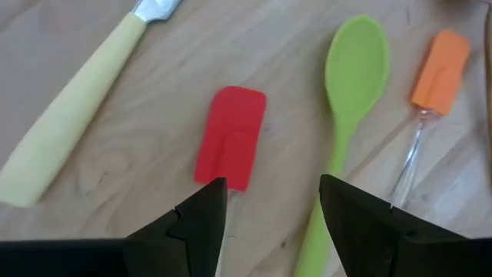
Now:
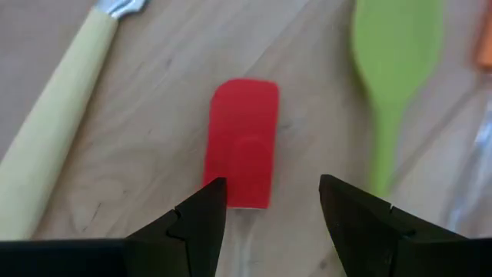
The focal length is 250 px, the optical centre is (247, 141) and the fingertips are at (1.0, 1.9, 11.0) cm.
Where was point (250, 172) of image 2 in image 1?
[236, 159]
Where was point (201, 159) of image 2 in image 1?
[196, 146]
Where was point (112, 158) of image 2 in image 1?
[122, 135]
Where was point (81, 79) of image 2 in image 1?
[110, 67]
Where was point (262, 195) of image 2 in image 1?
[243, 181]
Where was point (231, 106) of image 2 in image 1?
[227, 106]
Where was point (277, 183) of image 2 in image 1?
[256, 172]
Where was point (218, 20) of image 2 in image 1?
[226, 38]
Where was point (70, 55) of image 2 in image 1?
[104, 45]
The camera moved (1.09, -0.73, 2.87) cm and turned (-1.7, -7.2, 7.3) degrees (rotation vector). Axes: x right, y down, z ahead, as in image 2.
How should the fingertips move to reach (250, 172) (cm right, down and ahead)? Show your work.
Match in image 1: (236, 159)
Lens distortion: small
Without the rotation = (236, 159) rotated by (1.7, 7.2, -7.3) degrees = (269, 151)
Disparity in y = 151 − 172 = -21 px
Pixels from centre = 151 − 141 = 10 px
Depth = (focal length × move down − pixels from centre × move ahead) ÷ disparity = (250 × (-0.73) − 10 × 2.87) ÷ (-21) = (-182.5 − 28.7) ÷ (-21) = -211.2 ÷ (-21) = 10.1 cm
Right of the camera = (x − centre x) × depth ÷ focal length = (250 − 247) × 10.1 ÷ 250 = 0.1 cm
Down from the camera = (y − centre y) × depth ÷ focal length = (172 − 141) × 10.1 ÷ 250 = 1.3 cm
Offset = (right, down, depth) − fingertips = (0.1, 1.3, 10.1) − (1.0, 1.9, 11.0) = (-0.9, -0.6, -0.9) cm
Between the fingers? yes
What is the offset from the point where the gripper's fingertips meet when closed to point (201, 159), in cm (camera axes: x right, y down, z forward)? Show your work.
Match in image 1: (196, 146)
Lens distortion: small
Without the rotation = (196, 146) rotated by (1.7, 7.2, -7.3) degrees = (229, 143)
Disparity in x = 229 − 201 = 28 px
Pixels from centre = 229 − 247 = -18 px
Depth = (focal length × move right − pixels from centre × move ahead) ÷ disparity = (250 × 1.09 − (-18) × 2.87) ÷ 28 = (272.5 − (-51.66)) ÷ 28 = 324.16 ÷ 28 = 11.6 cm
Right of the camera = (x − centre x) × depth ÷ focal length = (201 − 247) × 11.6 ÷ 250 = -2.1 cm
Down from the camera = (y − centre y) × depth ÷ focal length = (159 − 141) × 11.6 ÷ 250 = 0.8 cm
Offset = (right, down, depth) − fingertips = (-2.1, 0.8, 11.6) − (1.0, 1.9, 11.0) = (-3.1, -1.1, 0.6) cm
Between the fingers? maybe
